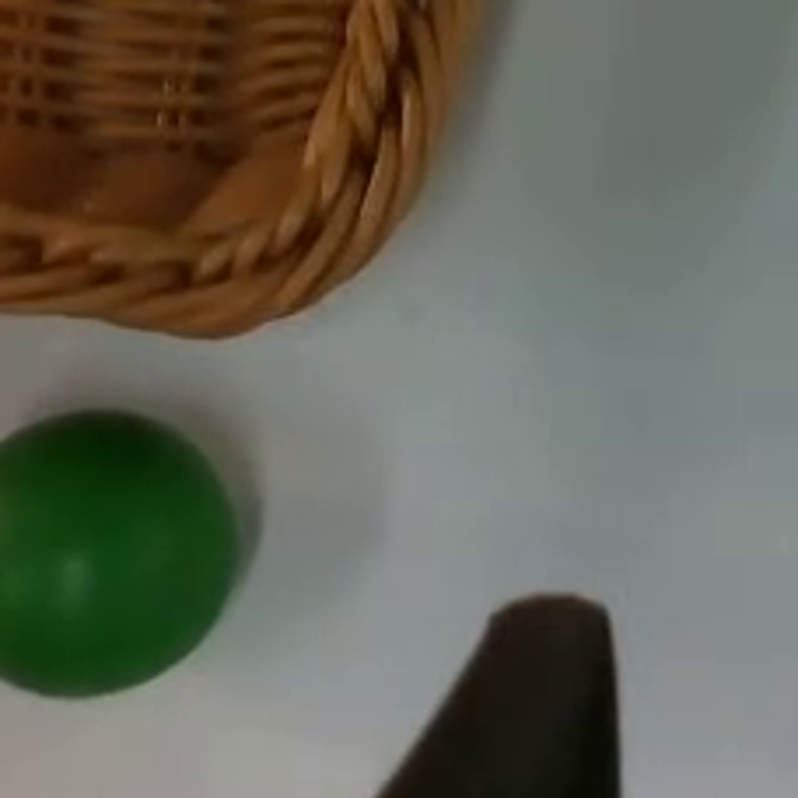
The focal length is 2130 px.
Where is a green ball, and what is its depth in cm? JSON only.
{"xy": [89, 544], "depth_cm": 32.0}
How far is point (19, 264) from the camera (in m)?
0.302
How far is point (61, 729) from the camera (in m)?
0.347
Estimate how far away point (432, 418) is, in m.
0.356
